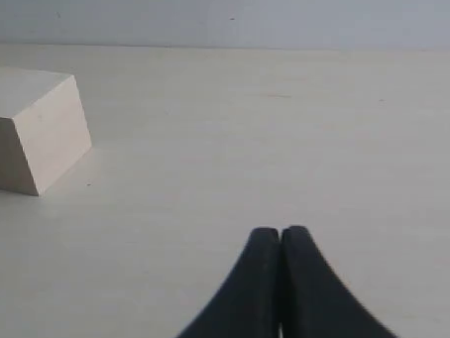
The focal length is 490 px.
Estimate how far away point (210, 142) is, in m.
0.491
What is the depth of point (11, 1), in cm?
69.5
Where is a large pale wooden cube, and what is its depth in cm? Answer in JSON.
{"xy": [23, 131], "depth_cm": 39.2}
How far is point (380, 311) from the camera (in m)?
0.318
